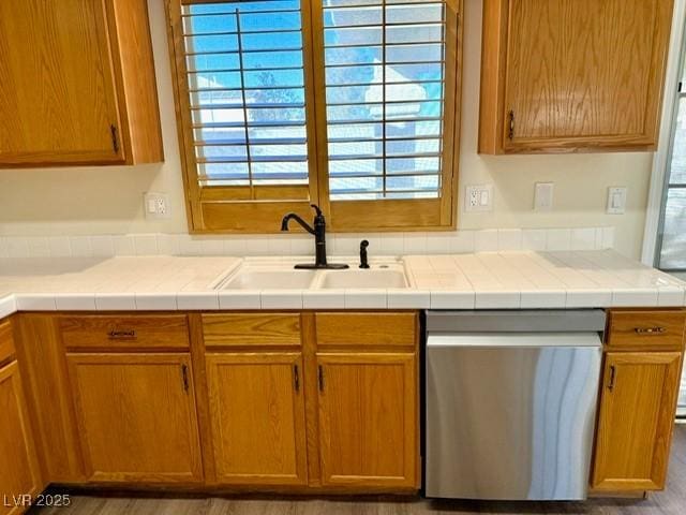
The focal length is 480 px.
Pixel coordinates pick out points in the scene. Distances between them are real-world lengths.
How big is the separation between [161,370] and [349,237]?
975mm

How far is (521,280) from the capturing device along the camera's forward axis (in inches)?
68.4

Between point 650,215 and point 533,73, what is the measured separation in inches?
36.1

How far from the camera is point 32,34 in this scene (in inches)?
70.1

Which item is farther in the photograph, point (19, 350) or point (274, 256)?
point (274, 256)

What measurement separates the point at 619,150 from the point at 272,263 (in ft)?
4.81

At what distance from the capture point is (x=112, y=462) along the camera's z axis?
188cm

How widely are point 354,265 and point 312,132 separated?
0.61m

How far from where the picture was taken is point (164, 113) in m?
2.14

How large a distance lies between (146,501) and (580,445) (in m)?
1.69

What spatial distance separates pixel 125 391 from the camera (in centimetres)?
180

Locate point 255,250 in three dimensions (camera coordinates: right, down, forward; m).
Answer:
(-0.41, -0.03, 2.27)

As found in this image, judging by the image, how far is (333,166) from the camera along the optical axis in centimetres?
215

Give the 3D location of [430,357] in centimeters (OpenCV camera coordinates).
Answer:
(30, 35, 167)

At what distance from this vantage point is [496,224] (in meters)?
2.20

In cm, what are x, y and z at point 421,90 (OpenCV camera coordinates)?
(33, -71, 204)

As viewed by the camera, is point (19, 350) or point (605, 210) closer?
point (19, 350)

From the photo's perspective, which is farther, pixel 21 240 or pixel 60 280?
pixel 21 240

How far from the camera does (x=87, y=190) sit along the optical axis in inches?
89.4

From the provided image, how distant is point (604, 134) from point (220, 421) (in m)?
1.78

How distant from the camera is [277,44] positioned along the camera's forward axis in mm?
2031
